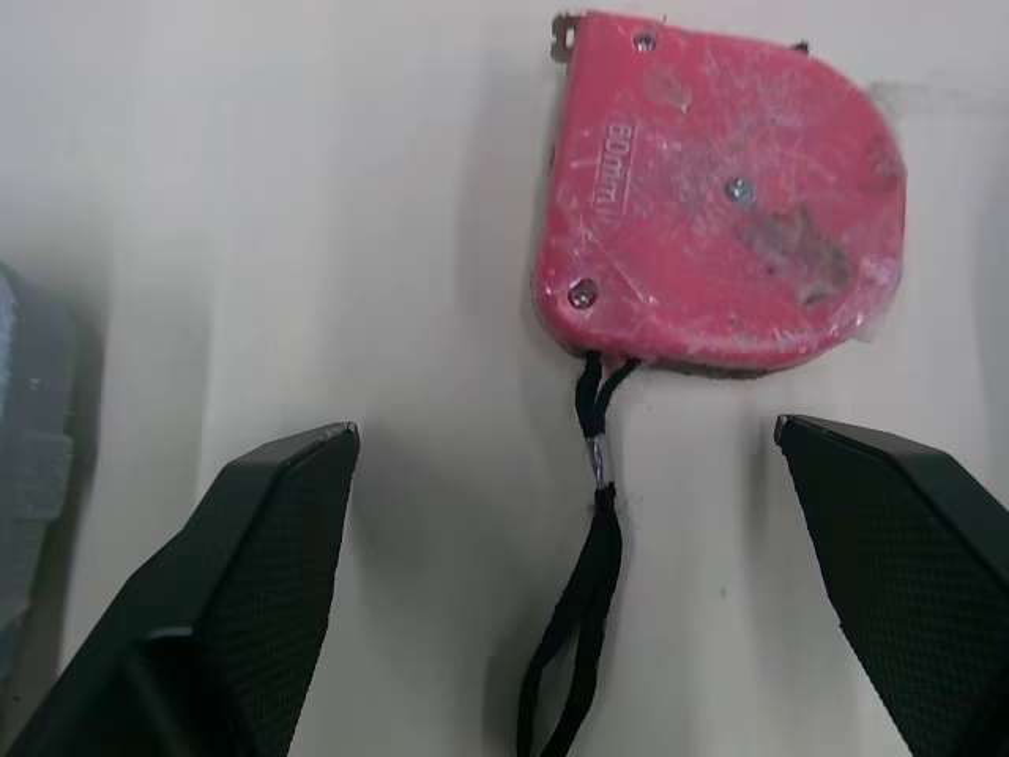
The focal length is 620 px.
More than 4 cm wide: is that true of the tape measure? Reply YES or NO.
YES
Let me know the depth of the tape measure. (in centimetres)
10.0 cm
